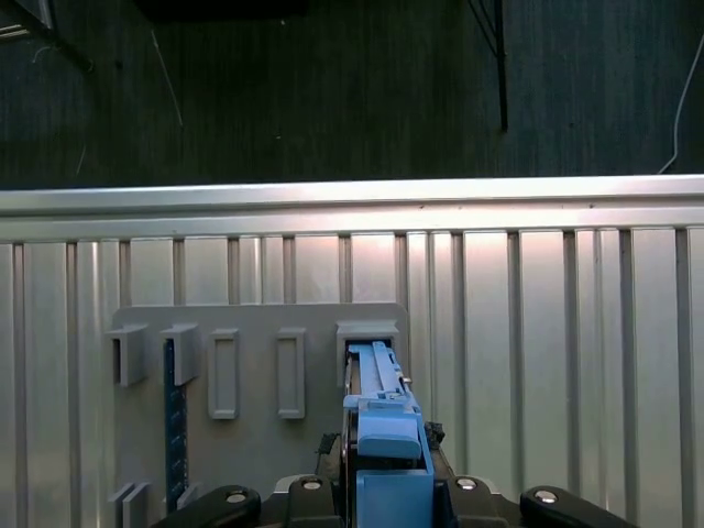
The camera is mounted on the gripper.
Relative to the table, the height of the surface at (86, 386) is 0.0 in.
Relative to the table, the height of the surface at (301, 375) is 0.6 in.
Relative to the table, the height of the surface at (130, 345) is 1.0 in.
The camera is 12.1 in above the table.
